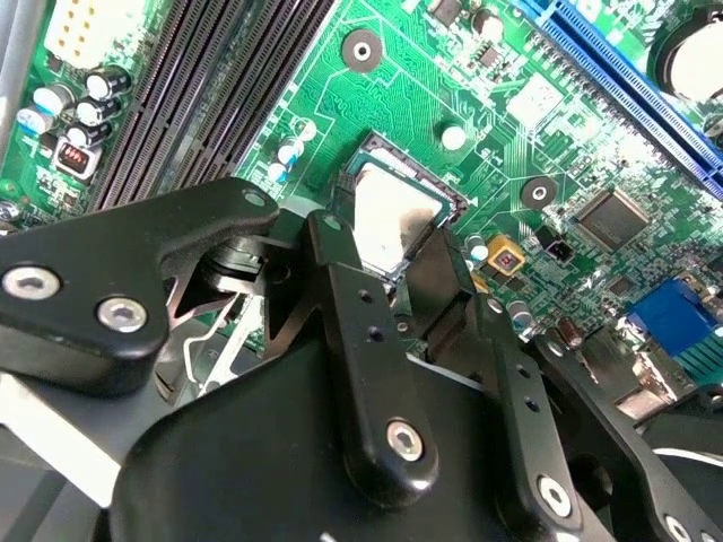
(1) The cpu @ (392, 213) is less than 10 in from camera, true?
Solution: yes
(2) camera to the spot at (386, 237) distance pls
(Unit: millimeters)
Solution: That's 156 mm.
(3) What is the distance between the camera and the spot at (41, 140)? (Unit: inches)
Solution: About 5.8 in.
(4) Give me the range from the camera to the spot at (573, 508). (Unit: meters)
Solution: Its depth is about 0.070 m.
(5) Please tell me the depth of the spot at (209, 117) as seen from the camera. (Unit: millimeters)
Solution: 137 mm.
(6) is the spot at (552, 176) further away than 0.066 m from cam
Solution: yes
